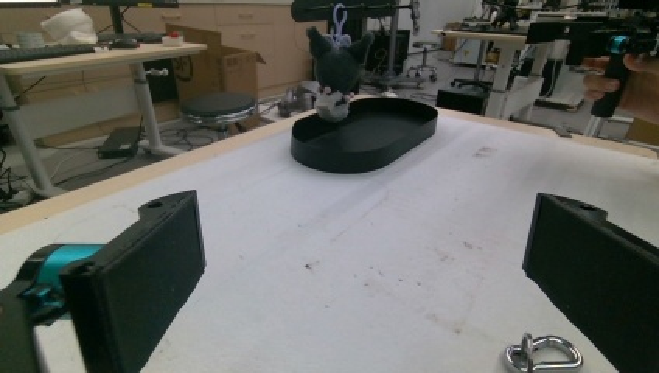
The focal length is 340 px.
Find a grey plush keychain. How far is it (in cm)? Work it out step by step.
Position in the image: (339, 55)
Opposite edges: (313, 55), (361, 72)
Span in the image = √((361 − 313)² + (72 − 55)²) = 51 px
True span ≈ 7.3 cm
Distance = focal length × true span ÷ span in the image = 340 × 7.3 ÷ 51 = 48.7 cm
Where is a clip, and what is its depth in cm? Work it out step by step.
Position in the image: (518, 355)
Opposite edges: (505, 352), (578, 352)
Span in the image = 578 − 505 = 73 px
True span ≈ 4.6 cm
Distance = focal length × true span ÷ span in the image = 340 × 4.6 ÷ 73 = 21.4 cm
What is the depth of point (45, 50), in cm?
121.9
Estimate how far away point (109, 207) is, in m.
0.348
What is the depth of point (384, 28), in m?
3.512
